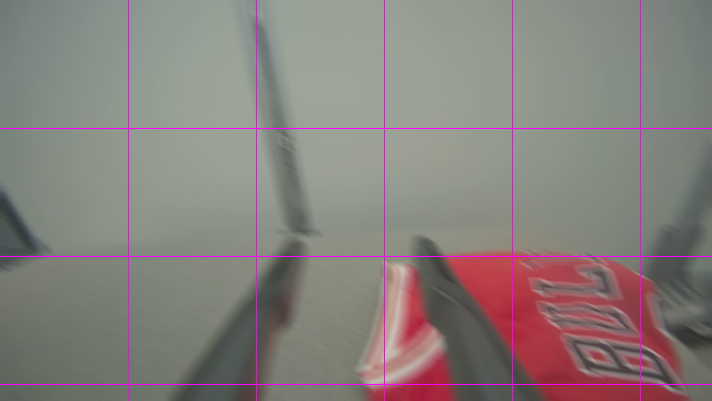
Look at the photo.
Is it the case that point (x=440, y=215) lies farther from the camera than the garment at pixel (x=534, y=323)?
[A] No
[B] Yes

B

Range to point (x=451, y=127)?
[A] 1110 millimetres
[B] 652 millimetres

B

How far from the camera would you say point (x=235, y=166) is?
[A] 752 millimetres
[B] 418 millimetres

A

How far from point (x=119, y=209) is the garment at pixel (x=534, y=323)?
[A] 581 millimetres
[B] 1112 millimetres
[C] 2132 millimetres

B

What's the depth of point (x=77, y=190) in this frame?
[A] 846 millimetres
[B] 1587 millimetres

A

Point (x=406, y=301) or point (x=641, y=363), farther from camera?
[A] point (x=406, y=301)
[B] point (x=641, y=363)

A

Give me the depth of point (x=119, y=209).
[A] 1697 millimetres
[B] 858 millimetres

B

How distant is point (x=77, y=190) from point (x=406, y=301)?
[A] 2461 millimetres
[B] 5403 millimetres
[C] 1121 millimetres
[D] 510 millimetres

C

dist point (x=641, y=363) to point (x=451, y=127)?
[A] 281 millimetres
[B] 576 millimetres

B

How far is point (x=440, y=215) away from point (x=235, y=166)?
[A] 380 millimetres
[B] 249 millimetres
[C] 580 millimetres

C

